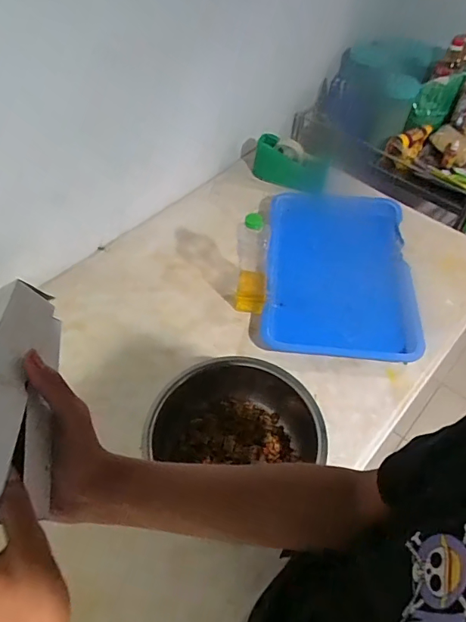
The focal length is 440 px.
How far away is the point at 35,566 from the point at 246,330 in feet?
2.233

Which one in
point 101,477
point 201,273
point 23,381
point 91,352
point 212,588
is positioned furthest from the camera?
point 201,273

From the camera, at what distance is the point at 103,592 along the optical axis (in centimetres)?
59.8

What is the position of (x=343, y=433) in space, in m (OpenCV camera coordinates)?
(0.197, 0.219, 0.781)

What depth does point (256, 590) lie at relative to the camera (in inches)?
24.89

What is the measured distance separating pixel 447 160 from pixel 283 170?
0.475 meters

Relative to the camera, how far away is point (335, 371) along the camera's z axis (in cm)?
86.6

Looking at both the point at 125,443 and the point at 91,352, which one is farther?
the point at 91,352

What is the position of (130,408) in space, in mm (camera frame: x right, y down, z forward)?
(-193, 183, 826)

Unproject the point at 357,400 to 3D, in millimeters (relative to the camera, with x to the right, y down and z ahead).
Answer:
(242, 174, 853)

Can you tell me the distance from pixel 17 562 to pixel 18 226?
0.843 meters

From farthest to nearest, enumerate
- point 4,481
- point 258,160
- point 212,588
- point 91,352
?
1. point 258,160
2. point 91,352
3. point 212,588
4. point 4,481

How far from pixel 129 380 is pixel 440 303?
0.695m

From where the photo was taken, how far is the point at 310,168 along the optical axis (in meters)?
1.157

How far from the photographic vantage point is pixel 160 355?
910mm

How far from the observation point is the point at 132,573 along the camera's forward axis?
0.609 m

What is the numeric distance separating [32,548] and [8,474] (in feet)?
0.161

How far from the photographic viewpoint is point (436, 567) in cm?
25.0

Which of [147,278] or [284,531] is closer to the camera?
[284,531]

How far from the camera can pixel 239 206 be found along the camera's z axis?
3.839 ft

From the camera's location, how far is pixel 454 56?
1.237 meters

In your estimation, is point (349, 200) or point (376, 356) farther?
point (349, 200)

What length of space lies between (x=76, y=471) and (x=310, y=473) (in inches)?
8.39
